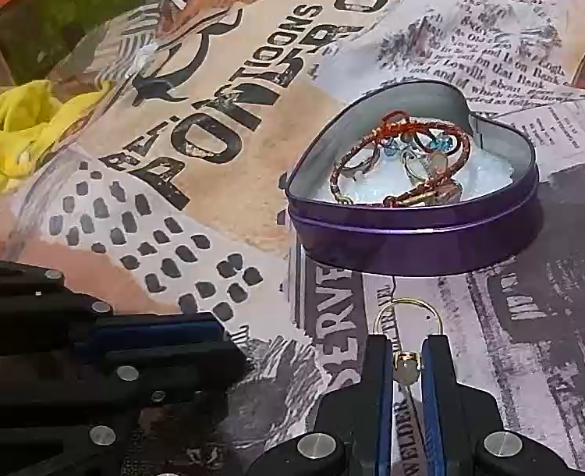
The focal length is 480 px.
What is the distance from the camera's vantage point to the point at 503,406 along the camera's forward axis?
130mm

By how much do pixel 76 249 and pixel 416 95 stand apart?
180 mm

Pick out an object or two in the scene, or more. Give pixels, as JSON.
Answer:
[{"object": "gold hoop earring", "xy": [407, 318]}]

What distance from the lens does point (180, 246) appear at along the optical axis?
22.2 centimetres

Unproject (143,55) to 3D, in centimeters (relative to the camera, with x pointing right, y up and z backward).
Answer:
(-24.5, 28.0, -69.6)

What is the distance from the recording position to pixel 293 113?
26.9 cm

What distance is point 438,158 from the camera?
0.187m

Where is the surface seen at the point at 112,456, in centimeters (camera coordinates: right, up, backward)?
(-4.8, -5.5, -10.9)

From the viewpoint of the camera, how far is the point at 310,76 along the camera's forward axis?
0.275 meters

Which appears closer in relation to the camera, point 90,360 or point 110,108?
point 90,360

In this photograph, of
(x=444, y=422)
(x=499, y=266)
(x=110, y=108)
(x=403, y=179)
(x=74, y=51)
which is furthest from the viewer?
(x=74, y=51)

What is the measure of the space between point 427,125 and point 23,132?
60.1 cm

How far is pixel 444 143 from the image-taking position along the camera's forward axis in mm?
190

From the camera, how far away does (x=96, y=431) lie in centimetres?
11.2

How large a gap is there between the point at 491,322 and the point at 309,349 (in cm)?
6.5

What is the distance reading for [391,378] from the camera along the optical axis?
10.3 cm

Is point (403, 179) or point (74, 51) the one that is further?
point (74, 51)

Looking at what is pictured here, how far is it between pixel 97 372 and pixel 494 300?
5.37 inches
